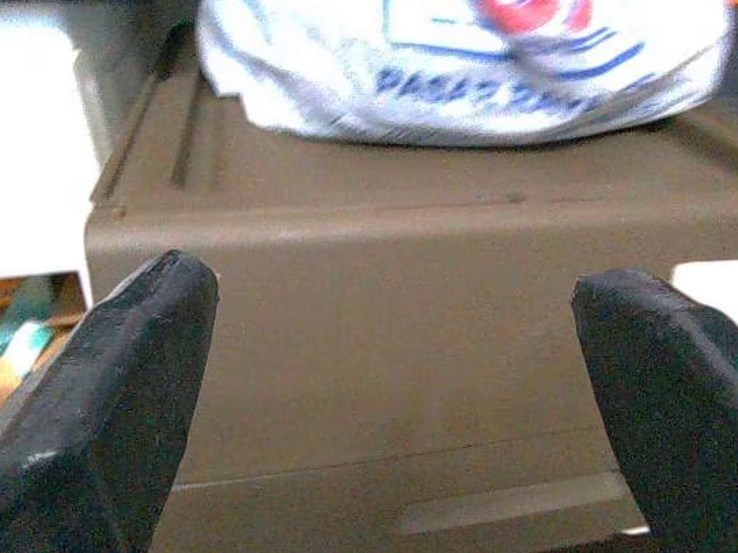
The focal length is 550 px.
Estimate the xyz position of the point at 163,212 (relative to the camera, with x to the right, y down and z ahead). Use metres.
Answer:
(-0.082, -0.025, 0.216)

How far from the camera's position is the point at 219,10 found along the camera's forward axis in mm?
348

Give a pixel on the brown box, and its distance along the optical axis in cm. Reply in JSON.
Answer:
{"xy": [394, 336], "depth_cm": 23.5}

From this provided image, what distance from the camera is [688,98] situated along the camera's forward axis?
0.33m

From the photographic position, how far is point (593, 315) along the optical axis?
96mm

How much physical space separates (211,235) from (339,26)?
144mm

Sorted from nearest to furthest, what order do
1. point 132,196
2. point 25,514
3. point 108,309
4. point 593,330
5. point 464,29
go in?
point 25,514 → point 108,309 → point 593,330 → point 132,196 → point 464,29

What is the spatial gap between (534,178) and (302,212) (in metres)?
0.14

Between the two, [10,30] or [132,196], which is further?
[10,30]

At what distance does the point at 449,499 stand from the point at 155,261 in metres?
0.24

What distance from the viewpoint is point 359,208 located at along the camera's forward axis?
22.4 centimetres

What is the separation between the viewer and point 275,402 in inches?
9.42

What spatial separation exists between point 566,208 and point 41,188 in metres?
0.31

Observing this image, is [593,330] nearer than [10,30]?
Yes

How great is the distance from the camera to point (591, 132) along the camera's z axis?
0.32 metres

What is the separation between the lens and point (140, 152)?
10.21 inches

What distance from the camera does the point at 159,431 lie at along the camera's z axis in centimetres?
7.2

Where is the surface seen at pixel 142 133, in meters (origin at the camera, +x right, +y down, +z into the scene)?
(-0.116, -0.073, 0.276)
